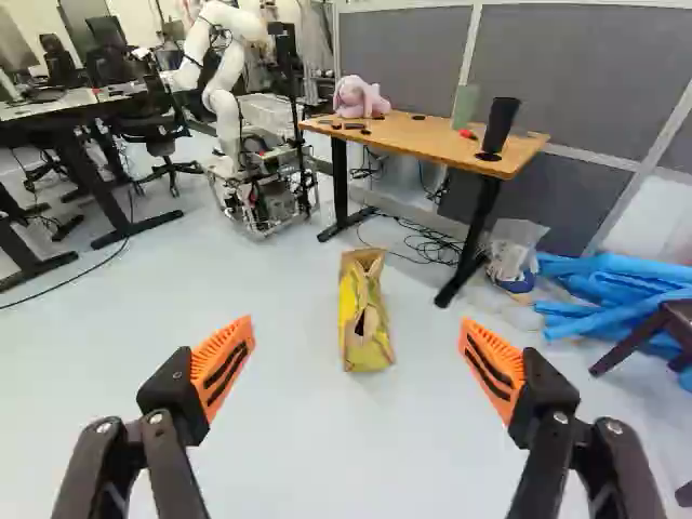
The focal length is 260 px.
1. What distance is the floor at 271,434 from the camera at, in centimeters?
approx. 87.8 cm
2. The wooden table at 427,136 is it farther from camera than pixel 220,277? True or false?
false
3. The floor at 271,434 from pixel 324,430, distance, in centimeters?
approx. 18.1 cm
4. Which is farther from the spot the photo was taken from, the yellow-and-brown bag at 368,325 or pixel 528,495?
the yellow-and-brown bag at 368,325
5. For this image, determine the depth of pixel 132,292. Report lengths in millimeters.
approx. 1368 mm
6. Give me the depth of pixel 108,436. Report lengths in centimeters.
approx. 9.6 cm
